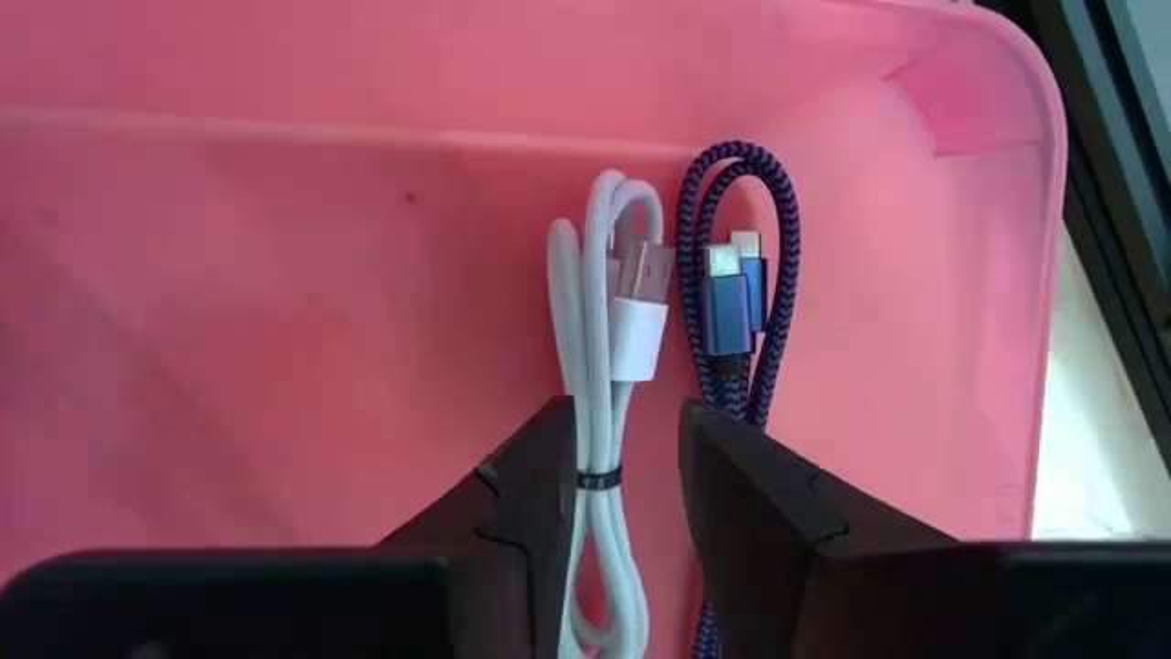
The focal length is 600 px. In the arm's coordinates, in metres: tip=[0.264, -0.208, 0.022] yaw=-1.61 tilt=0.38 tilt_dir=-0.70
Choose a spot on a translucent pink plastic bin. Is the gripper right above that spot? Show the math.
Translucent pink plastic bin: pixel (295, 167)
Spot straight below the gripper: (619, 413)
Offset right in the picture ≈ -0.064 m
Offset up in the picture ≈ 0.050 m
Picture right, in the arm's axes = (cos(yaw), sin(yaw)) = (cos(-1.61), sin(-1.61)) = (-0.039, -0.999)
Picture up, in the arm's axes = (-sin(yaw), cos(yaw)) = (0.999, -0.039)
Move = offset right × picture right + offset up × picture up = -0.064 × (-0.039, -0.999) + 0.050 × (0.999, -0.039) = (0.052, 0.062) m
Goal = tip + move = (0.264, -0.208) + (0.052, 0.062) = (0.316, -0.146) m
Length of the move = √(0.052² + 0.062²) = 0.081 m
Lined up (within 0.02 m)? 0.081 ≥ 0.02, so no
